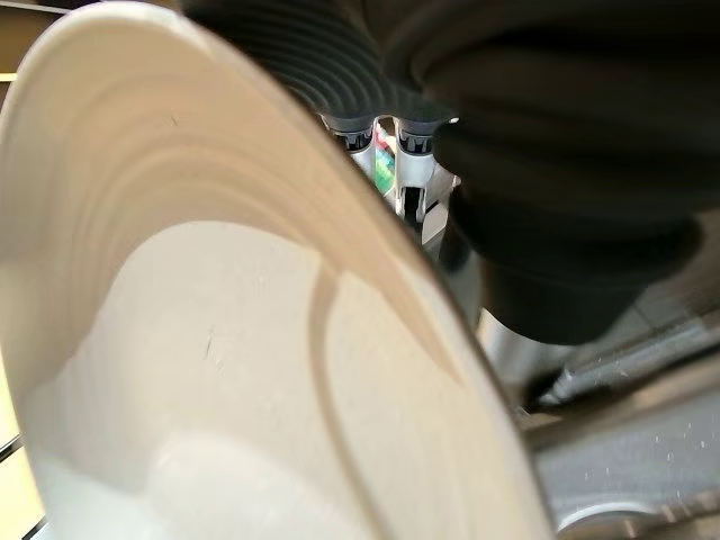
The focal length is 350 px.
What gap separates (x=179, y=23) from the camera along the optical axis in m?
0.070

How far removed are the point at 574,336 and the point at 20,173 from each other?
17.7 cm

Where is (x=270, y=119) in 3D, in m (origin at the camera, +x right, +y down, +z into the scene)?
(-0.020, -0.035, 0.073)

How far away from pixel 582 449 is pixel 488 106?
6.9cm

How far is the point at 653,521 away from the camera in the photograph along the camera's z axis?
7.4 centimetres

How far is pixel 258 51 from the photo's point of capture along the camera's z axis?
7.0 cm

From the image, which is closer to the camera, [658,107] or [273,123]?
[658,107]

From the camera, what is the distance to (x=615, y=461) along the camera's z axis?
7.3cm

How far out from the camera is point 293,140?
7.2cm

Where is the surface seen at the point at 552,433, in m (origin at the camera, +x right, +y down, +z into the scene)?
(0.039, 0.030, 0.074)

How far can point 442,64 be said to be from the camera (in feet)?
0.164

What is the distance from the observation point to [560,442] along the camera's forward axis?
73 millimetres

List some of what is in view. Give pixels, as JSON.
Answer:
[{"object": "plate", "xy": [226, 360]}]

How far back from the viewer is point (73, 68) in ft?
0.308

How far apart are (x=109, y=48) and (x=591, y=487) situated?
0.150 metres

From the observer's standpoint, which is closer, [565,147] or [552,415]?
[565,147]

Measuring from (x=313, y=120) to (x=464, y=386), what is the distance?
58mm
